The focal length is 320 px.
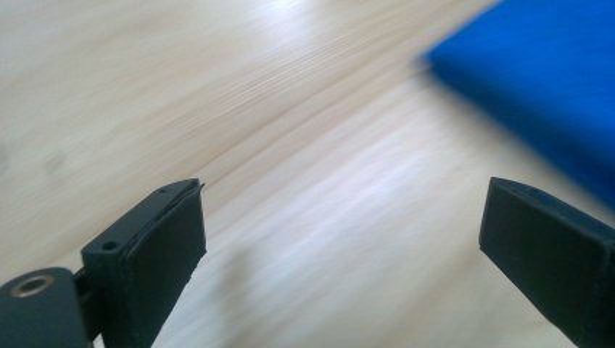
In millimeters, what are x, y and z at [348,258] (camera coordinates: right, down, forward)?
(16, 33, 122)

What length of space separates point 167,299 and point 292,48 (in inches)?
5.62

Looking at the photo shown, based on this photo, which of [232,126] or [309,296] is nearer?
[309,296]

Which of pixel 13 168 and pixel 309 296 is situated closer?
pixel 309 296

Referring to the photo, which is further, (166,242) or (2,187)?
(2,187)

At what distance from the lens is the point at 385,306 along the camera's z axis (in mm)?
114

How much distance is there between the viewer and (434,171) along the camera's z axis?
13.9 centimetres

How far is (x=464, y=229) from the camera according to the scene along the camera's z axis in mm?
128

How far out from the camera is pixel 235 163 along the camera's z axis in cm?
14.0

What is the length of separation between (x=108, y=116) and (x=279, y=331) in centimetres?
12.6

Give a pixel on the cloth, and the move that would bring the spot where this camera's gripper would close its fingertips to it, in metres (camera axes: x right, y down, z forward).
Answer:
[537, 80], offset (0.110, -0.056, 0.049)

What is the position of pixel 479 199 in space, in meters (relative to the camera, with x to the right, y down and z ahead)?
(0.073, 0.011, 0.134)

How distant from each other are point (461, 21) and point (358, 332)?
0.18m

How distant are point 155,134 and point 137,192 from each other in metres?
0.03

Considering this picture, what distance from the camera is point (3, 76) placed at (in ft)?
0.53

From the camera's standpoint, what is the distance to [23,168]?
0.14 m

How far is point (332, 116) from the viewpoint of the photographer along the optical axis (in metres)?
0.15

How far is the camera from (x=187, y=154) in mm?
142
